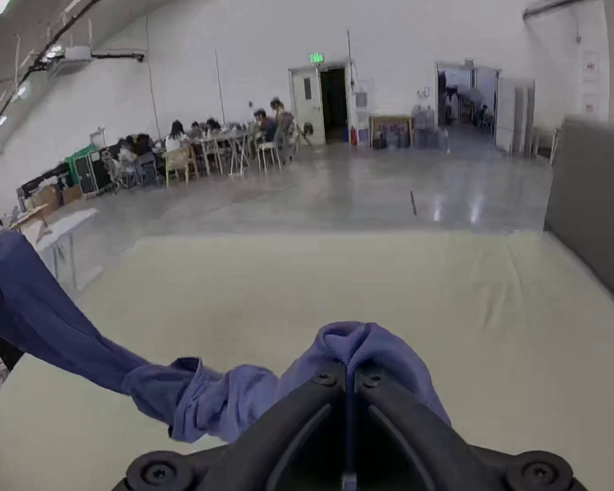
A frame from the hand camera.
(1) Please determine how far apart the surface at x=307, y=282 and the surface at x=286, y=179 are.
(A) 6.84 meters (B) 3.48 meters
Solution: B
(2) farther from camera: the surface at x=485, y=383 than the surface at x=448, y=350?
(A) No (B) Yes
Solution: A
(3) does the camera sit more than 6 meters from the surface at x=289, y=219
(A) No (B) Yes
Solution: A
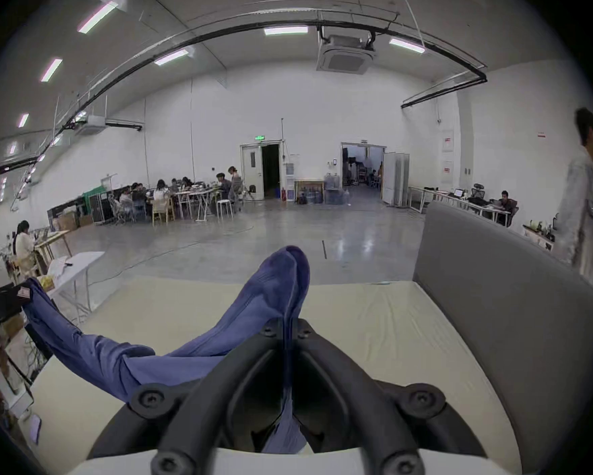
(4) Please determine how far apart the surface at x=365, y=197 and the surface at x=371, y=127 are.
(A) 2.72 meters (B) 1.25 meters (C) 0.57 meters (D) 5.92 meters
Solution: A
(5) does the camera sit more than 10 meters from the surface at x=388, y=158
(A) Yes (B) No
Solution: B
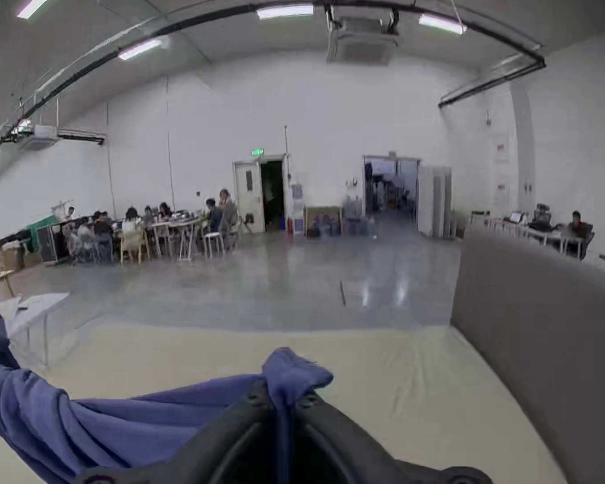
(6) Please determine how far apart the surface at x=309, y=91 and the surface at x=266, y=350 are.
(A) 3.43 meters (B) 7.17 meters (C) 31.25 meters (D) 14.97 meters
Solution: B
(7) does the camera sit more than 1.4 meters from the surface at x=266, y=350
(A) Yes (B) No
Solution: B
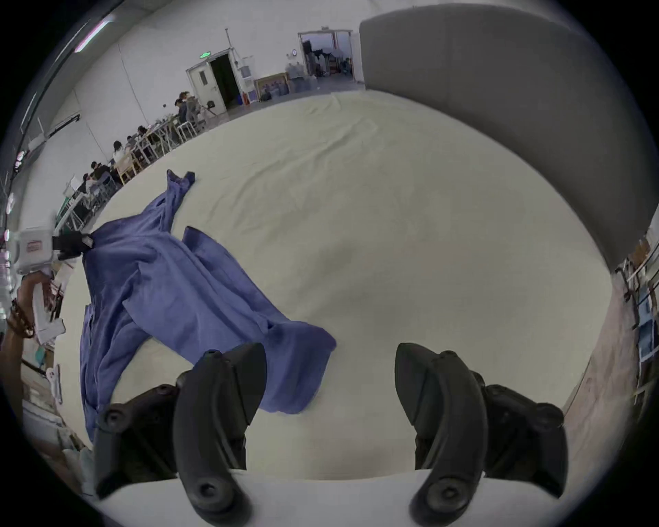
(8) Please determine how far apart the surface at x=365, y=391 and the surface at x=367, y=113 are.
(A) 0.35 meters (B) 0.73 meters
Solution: B
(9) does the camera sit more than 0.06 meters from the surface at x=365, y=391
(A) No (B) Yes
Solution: B
